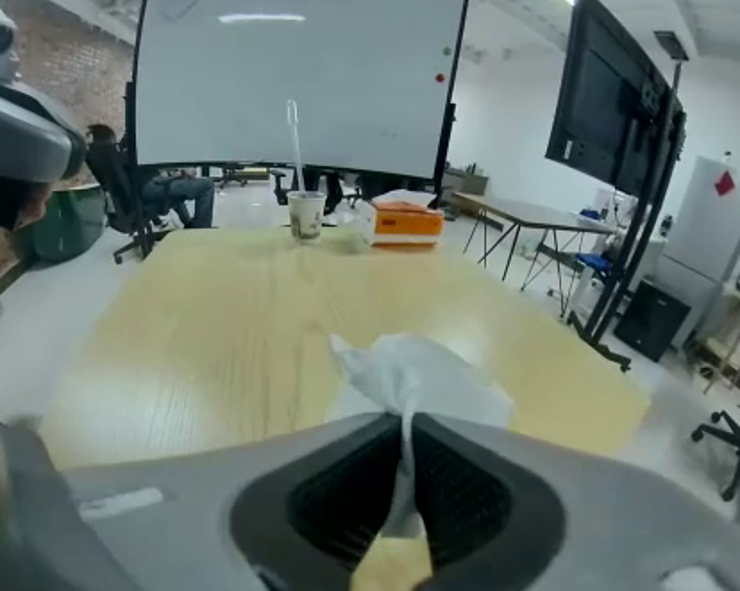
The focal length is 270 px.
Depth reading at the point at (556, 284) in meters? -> 2.247
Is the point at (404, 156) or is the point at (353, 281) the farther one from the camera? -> point at (404, 156)
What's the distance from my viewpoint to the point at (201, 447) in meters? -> 0.174
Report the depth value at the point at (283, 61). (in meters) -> 0.724
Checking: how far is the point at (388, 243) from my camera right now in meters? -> 0.555
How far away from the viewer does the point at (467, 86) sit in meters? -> 3.584
